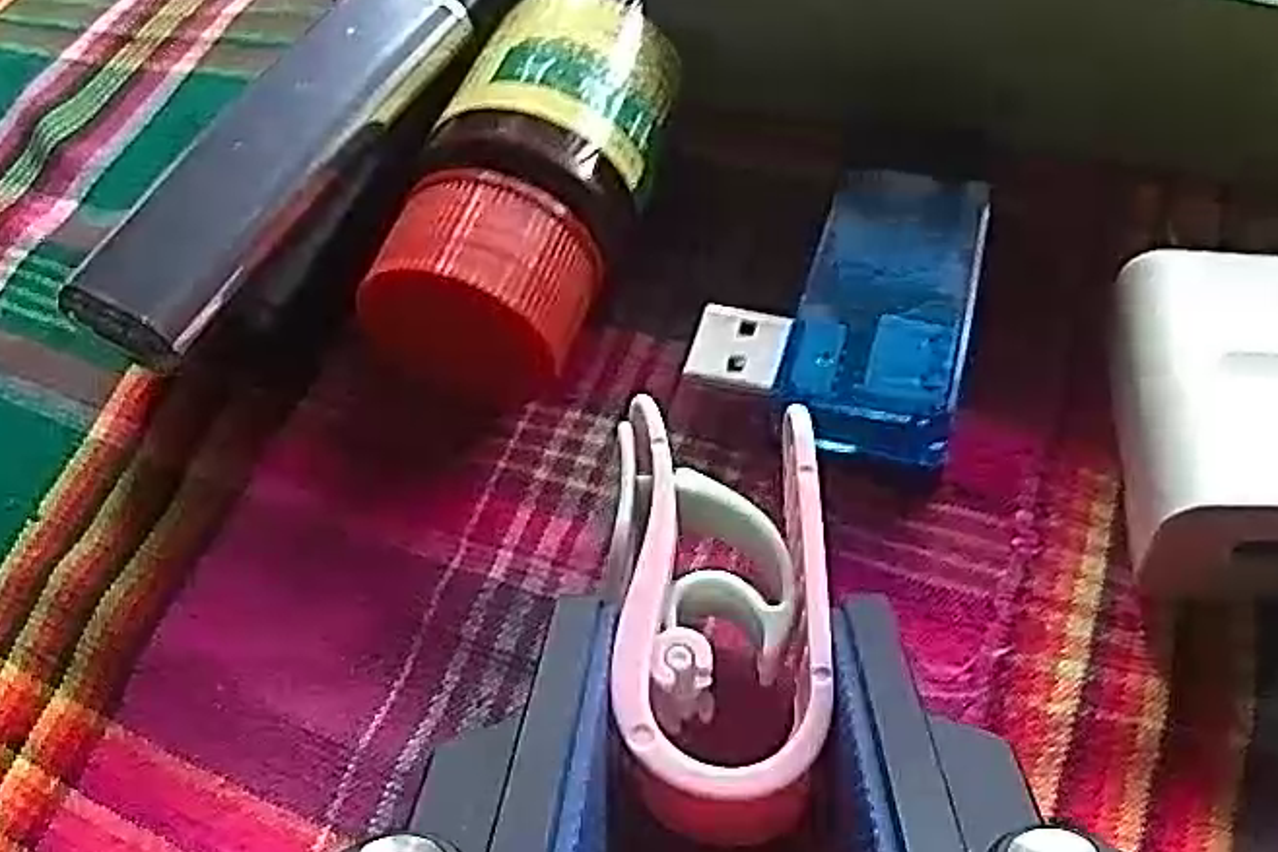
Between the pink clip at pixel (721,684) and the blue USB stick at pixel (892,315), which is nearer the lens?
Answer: pink clip
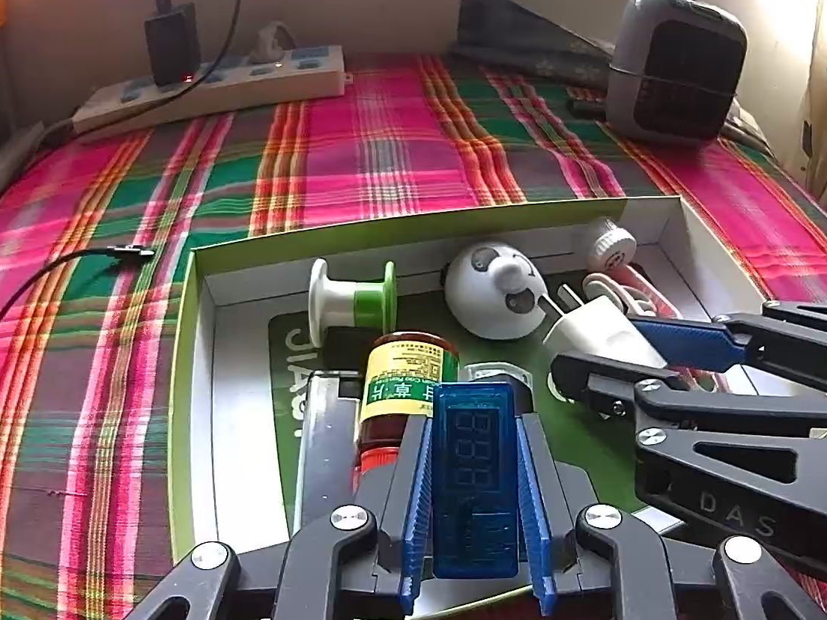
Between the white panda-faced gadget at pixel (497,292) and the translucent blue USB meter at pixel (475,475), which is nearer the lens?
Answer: translucent blue USB meter
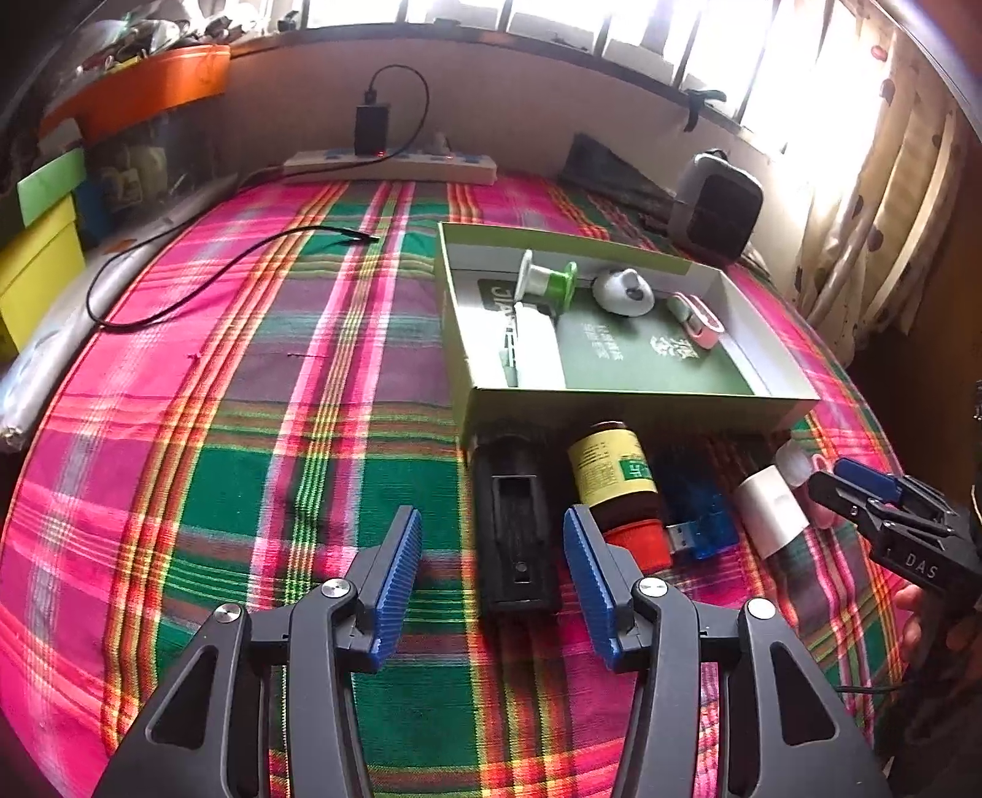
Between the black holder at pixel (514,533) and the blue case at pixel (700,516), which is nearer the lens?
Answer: black holder
